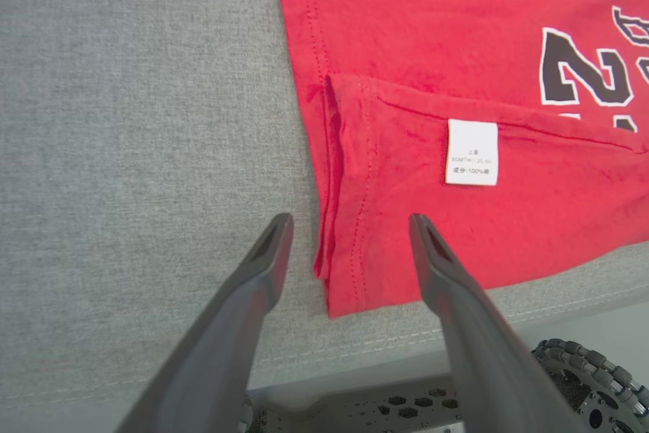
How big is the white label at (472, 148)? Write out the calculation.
Real span ≈ 3.2 cm
Edge pixels: (471, 184), (473, 121)
Apparent span = √((473 − 471)² + (184 − 121)²) = 63 px
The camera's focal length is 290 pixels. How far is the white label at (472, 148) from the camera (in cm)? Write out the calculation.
Depth = focal length × real span / apparent span = 290 × 3.2 / 63 = 14.7 cm
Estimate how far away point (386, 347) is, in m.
0.149
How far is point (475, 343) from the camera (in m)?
0.063
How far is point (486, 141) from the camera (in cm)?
14.8
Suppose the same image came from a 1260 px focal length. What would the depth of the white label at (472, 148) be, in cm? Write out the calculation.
Depth = focal length × real span / apparent span = 1260 × 3.2 / 63 = 64.0 cm
